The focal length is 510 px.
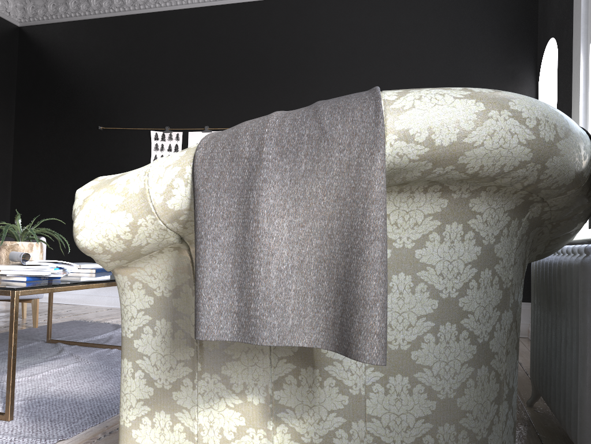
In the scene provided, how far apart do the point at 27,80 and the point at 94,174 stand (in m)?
1.63

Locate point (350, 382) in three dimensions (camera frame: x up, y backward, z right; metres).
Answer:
(-0.35, -1.20, 0.13)

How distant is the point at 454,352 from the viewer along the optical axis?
3.98 ft

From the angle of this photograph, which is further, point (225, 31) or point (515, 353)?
point (225, 31)

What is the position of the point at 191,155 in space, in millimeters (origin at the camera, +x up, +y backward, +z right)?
(165, -1095, -223)

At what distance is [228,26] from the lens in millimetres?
5821

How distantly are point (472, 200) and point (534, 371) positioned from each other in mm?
1726

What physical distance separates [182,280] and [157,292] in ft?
0.27

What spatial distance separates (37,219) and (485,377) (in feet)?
21.0

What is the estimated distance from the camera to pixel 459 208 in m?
1.18

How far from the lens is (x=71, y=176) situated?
6.33 m

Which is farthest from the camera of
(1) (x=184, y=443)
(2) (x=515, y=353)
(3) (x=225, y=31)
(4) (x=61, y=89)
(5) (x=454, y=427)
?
(4) (x=61, y=89)

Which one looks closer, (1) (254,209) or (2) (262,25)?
(1) (254,209)

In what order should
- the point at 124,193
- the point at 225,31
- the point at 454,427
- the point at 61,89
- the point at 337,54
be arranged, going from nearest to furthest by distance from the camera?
the point at 124,193, the point at 454,427, the point at 337,54, the point at 225,31, the point at 61,89

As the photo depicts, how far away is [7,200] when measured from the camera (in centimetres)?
652

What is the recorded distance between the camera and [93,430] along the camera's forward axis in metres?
2.10

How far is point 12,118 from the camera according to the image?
6.58 meters

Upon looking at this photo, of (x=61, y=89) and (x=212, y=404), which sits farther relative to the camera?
(x=61, y=89)

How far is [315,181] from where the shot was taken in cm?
102

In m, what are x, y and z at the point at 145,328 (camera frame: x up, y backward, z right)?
(-0.25, -1.34, -0.39)

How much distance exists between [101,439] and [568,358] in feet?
5.90

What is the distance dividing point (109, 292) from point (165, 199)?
5.42m

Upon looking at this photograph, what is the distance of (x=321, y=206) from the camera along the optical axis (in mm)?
1015
